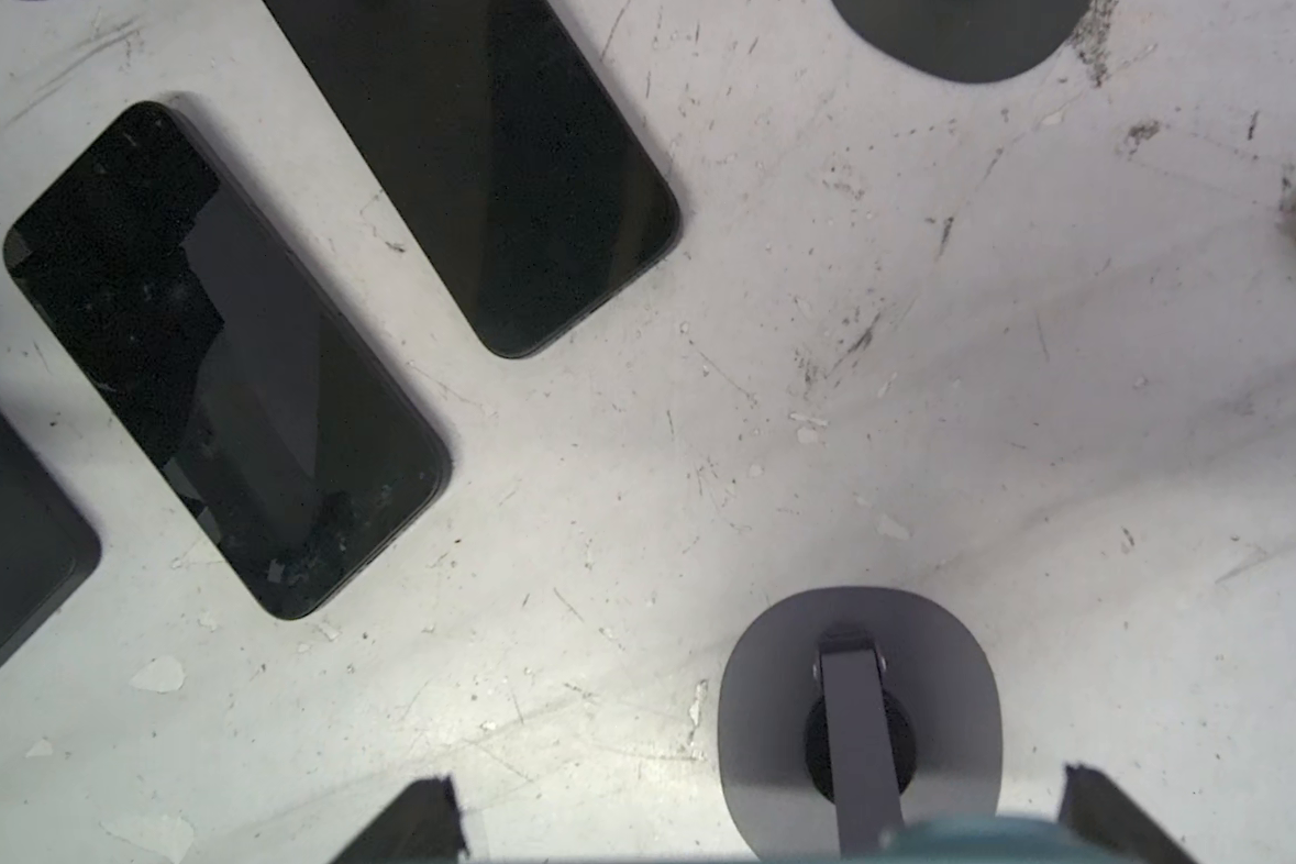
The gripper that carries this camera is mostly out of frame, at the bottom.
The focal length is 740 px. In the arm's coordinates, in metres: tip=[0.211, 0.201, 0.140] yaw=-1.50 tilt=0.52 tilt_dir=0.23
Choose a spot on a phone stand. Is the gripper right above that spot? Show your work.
Phone stand: pixel (860, 708)
Where the gripper would land: (790, 599)
Gap right in the picture ≈ 0.020 m
Gap up in the picture ≈ -0.020 m
Picture right, in the arm's axes = (cos(yaw), sin(yaw)) = (cos(-1.50), sin(-1.50)) = (0.071, -0.997)
Picture up, in the arm's axes = (-sin(yaw), cos(yaw)) = (0.997, 0.071)
Move = gap right · picture right + gap up · picture up = 0.020 · (0.071, -0.997) + (-0.020) · (0.997, 0.071) = (-0.019, -0.021) m
Goal = tip + move = (0.211, 0.201) + (-0.019, -0.021) = (0.192, 0.180) m
Length of the move = √((-0.019)² + (-0.021)²) = 0.028 m
Lined up (within 0.02 m)? 0.028 ≥ 0.02, so no
